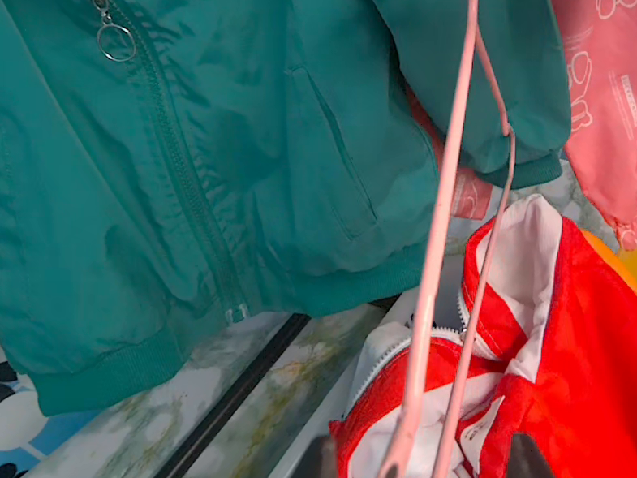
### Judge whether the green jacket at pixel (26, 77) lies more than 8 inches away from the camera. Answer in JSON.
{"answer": true}

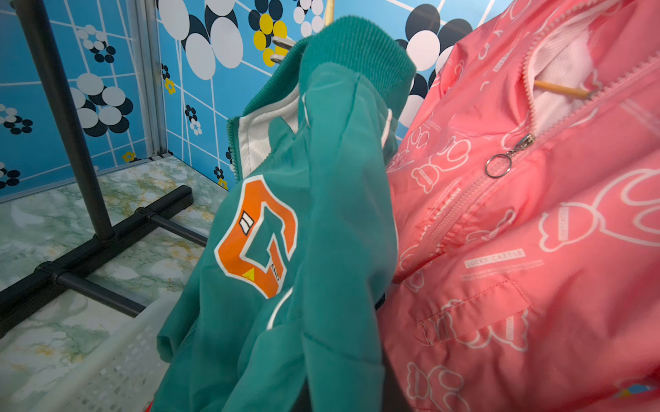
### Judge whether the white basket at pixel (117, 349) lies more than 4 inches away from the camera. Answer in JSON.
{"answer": true}

